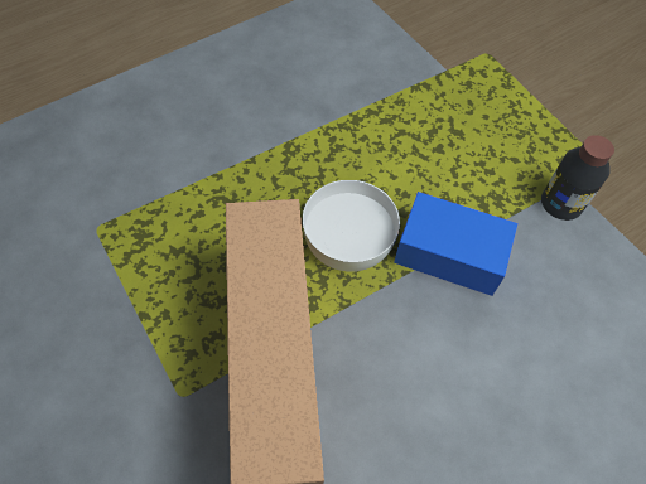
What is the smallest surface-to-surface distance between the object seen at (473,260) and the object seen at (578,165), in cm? 7
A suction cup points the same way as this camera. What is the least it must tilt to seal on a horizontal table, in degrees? 30
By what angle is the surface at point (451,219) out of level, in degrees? 0
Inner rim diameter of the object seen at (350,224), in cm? 10
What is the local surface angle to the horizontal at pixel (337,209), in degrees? 0
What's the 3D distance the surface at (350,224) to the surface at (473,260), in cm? 14
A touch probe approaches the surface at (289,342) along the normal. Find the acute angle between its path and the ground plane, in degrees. 90
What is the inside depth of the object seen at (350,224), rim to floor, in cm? 2
